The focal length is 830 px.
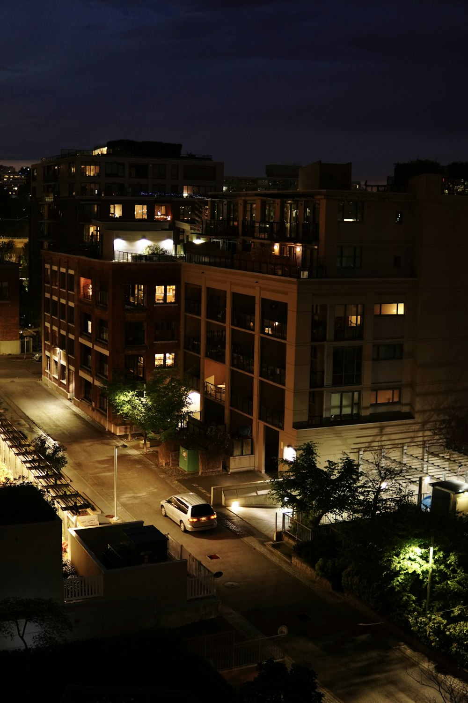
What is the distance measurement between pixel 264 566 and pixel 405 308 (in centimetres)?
2239

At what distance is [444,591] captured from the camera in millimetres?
33406

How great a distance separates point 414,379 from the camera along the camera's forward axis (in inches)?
2208

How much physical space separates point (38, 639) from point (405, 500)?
67.3ft

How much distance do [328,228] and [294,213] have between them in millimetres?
4192

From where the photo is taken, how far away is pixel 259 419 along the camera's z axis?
182 feet

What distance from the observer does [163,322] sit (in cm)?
6625

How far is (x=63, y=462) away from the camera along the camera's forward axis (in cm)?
4766

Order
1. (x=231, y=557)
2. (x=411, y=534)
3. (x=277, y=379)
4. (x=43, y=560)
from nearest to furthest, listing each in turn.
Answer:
(x=43, y=560), (x=411, y=534), (x=231, y=557), (x=277, y=379)

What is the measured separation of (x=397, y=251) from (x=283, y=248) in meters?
7.94

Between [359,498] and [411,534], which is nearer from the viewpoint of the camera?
[411,534]

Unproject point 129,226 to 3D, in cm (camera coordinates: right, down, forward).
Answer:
(-878, -1046, 6969)

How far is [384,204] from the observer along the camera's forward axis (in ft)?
182

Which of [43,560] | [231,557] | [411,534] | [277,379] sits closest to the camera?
[43,560]

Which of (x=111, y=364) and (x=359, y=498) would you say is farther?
(x=111, y=364)

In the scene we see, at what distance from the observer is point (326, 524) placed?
4350 centimetres

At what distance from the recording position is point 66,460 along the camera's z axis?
5341 centimetres

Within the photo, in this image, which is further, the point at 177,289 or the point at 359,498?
the point at 177,289

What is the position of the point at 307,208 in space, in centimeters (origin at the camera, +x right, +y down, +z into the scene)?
(496, -963, 5594)

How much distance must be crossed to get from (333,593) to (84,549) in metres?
11.8

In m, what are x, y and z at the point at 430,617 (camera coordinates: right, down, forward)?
(7.71, 10.43, 32.62)

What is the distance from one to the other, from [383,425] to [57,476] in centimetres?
2157

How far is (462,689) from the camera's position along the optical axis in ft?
95.8
